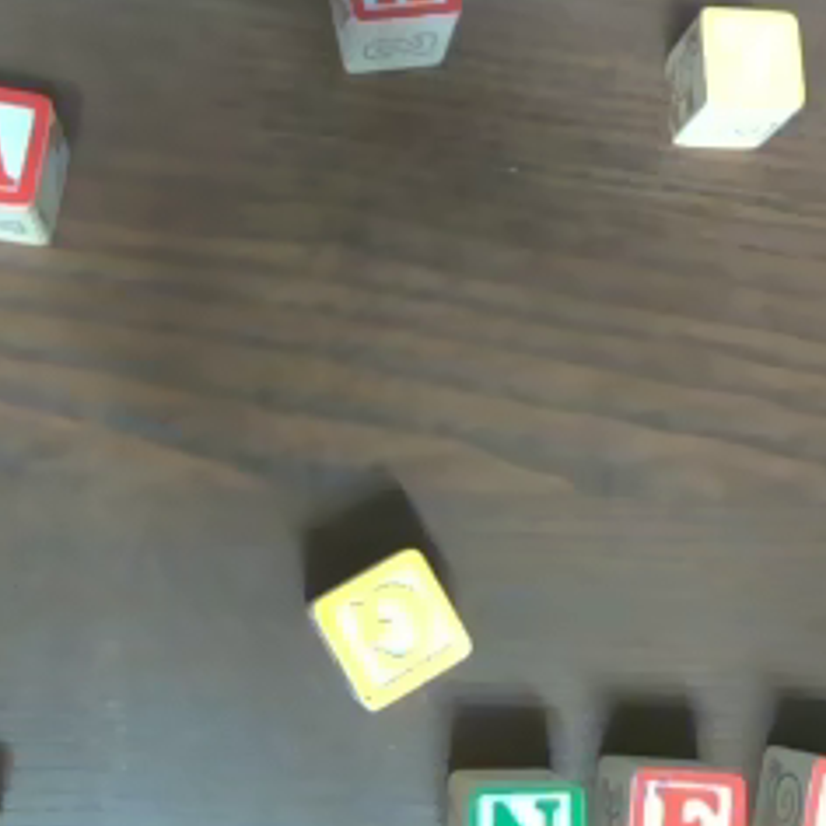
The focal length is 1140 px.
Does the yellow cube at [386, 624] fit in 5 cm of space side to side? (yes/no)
yes

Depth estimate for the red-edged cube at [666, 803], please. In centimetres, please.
approximately 28.5 cm

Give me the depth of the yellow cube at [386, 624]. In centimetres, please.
approximately 27.8 cm

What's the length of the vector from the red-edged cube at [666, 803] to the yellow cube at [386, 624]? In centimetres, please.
approximately 8.4 cm

